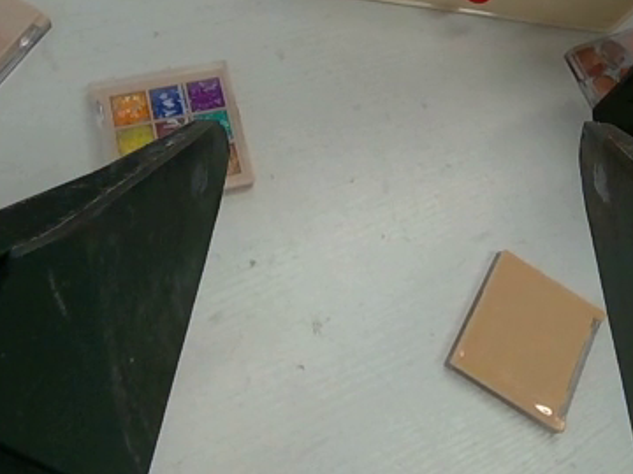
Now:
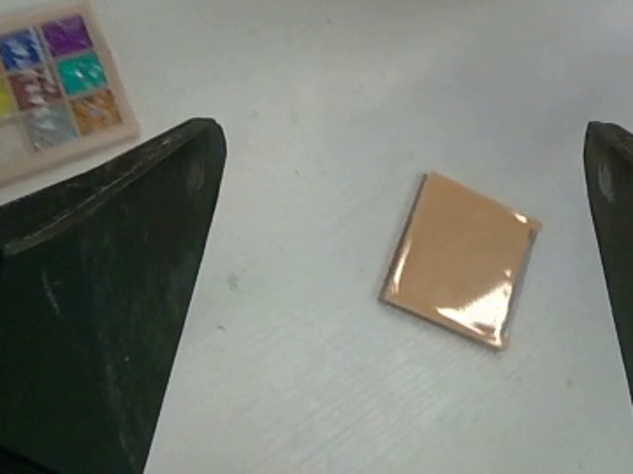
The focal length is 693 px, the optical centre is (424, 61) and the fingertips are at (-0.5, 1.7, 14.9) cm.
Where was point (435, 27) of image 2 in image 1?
[518, 120]
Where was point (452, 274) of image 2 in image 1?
[515, 350]
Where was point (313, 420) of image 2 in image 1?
[375, 469]
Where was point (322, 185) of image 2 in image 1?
[404, 250]
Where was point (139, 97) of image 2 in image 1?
[258, 153]
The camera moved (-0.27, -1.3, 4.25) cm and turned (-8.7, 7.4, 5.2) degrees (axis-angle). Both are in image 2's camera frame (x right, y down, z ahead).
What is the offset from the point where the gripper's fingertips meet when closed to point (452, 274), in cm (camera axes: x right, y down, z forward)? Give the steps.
Same point in image 1: (515, 350)
Lens distortion: small
With the camera's turn undone = (515, 350) rotated by (8.7, -7.4, -5.2) degrees = (442, 226)
Shift in y = 226 − 274 = -48 px
Pixels from centre = 226 − 61 = 165 px
Depth = (focal length × move down − pixels from centre × move ahead) / shift = (693 × (-1.3) − 165 × 4.25) / (-48) = (-900.9 − 701.25) / (-48) = -1602.15 / (-48) = 33.4 cm
Right of the camera = (x − centre x) × depth / focal length = (452 − 424) × 33.4 / 693 = 1.3 cm
Down from the camera = (y − centre y) × depth / focal length = (274 − 61) × 33.4 / 693 = 10.3 cm
Offset = (right, down, depth) − fingertips = (1.3, 10.3, 33.4) − (-0.5, 1.7, 14.9) = (1.8, 8.6, 18.5) cm
Between the fingers? no
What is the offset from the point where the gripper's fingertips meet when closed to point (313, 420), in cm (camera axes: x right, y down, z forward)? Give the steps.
Same point in image 1: (375, 469)
Lens distortion: small
With the camera's turn undone = (375, 469) rotated by (8.7, -7.4, -5.2) degrees = (321, 349)
Shift in y = 349 − 420 = -71 px
Pixels from centre = 349 − 61 = 288 px
Depth = (focal length × move down − pixels from centre × move ahead) / shift = (693 × (-1.3) − 288 × 4.25) / (-71) = (-900.9 − 1224) / (-71) = -2124.9 / (-71) = 29.9 cm
Right of the camera ≈ -4.8 cm
Down from the camera ≈ 15.7 cm
Offset = (right, down, depth) − fingertips = (-4.8, 15.7, 29.9) − (-0.5, 1.7, 14.9) = (-4.3, 14.0, 15.0) cm
Between the fingers? no
